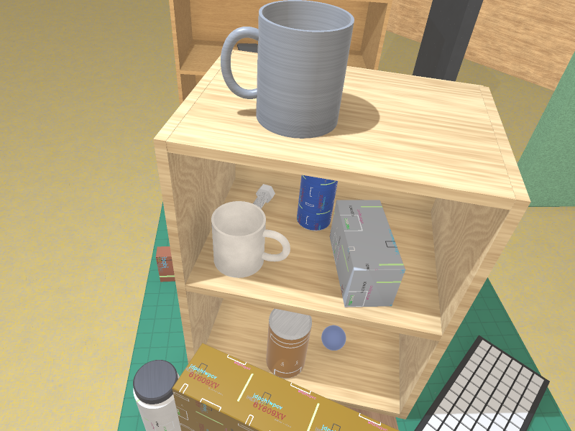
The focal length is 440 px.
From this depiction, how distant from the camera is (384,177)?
40.9 centimetres

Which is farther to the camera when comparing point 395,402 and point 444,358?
point 444,358

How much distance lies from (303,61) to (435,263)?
37.5 centimetres

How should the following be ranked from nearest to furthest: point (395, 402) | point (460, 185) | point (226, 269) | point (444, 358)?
point (460, 185), point (226, 269), point (395, 402), point (444, 358)

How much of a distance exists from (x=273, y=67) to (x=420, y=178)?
0.569ft

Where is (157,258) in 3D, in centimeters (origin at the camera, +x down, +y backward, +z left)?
(8.0, -82.2, 24.5)

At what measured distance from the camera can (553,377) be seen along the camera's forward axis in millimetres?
1524

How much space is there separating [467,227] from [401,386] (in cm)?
32.7

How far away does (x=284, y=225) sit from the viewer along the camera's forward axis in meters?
0.674

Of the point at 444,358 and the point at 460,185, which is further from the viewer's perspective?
the point at 444,358

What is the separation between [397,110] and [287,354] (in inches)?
15.44

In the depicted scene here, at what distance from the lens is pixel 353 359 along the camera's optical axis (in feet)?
2.481

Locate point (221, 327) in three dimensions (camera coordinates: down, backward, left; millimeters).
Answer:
(201, -786, 118)

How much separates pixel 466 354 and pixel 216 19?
1329mm

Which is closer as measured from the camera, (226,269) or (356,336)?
(226,269)

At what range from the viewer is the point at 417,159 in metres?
0.436

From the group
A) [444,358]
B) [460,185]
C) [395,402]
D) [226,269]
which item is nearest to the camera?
[460,185]

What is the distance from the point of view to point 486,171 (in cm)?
42.9

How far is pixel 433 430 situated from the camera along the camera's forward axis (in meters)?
0.671

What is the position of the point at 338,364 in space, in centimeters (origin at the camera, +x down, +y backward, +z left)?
(25.5, -74.7, -8.8)

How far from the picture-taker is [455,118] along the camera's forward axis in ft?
1.658

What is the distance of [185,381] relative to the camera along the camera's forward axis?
39.5cm

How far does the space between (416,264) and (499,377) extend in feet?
0.959
